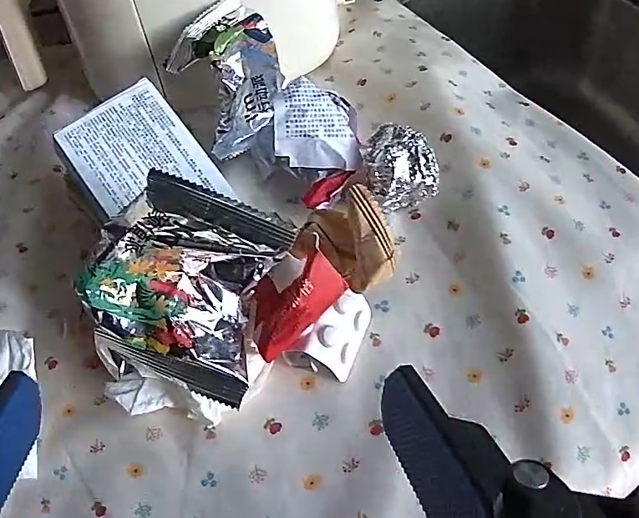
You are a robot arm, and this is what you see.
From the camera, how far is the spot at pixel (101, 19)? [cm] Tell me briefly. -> The camera is separated from the spot at pixel (101, 19) by 27.7cm.
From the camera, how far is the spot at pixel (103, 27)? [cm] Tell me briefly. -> The camera is separated from the spot at pixel (103, 27) by 28.3cm.
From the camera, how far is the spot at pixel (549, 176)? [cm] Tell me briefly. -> The camera is separated from the spot at pixel (549, 176) by 28.7cm.
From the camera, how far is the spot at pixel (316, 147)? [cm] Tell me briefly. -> The camera is separated from the spot at pixel (316, 147) by 26.9cm.
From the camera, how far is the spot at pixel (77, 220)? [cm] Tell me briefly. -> The camera is separated from the spot at pixel (77, 220) by 29.9cm.
